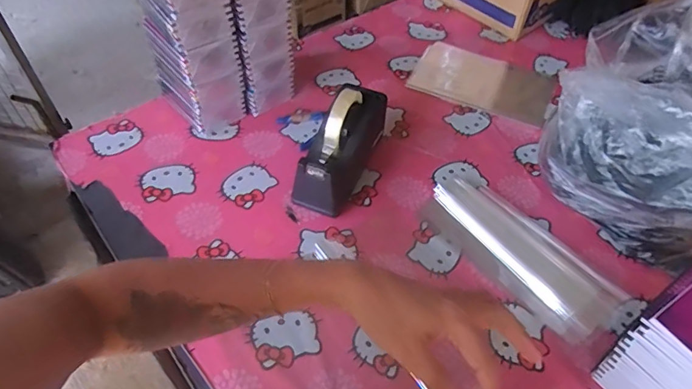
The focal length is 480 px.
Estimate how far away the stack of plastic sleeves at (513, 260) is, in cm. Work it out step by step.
Endpoints: (435, 186), (619, 330)
True span ≈ 33.6 cm
Span in the image = √((619 - 435)² + (330 - 186)²) = 234 px
Depth = focal length × true span / span in the image = 480 × 33.6 / 234 = 68.9 cm
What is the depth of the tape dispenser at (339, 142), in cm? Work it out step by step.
Endpoints: (369, 89), (309, 209)
True span ≈ 20.3 cm
Span in the image = √((369 - 309)² + (209 - 89)²) = 134 px
Depth = focal length × true span / span in the image = 480 × 20.3 / 134 = 72.7 cm
